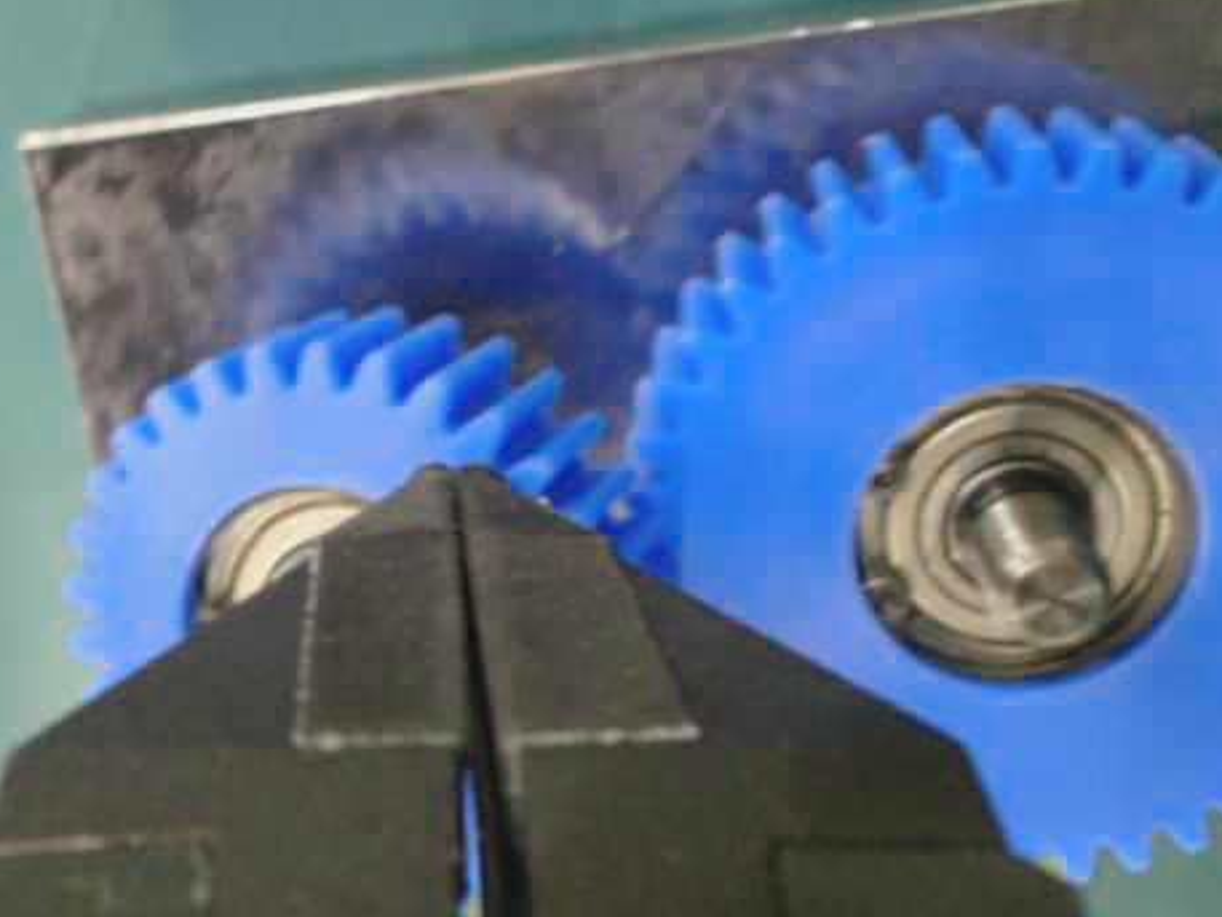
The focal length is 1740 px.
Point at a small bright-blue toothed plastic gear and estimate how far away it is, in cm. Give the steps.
Position in the image: (338, 402)
Edges: (77, 546), (556, 385)
Size in pixels = √((556 − 77)² + (546 − 385)²) = 505 px
True size ≈ 5.7 cm
Depth = focal length × true size / size in pixels = 1740 × 5.7 / 505 = 19.6 cm
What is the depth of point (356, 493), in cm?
18.7
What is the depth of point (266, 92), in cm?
21.9
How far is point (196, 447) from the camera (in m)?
0.184
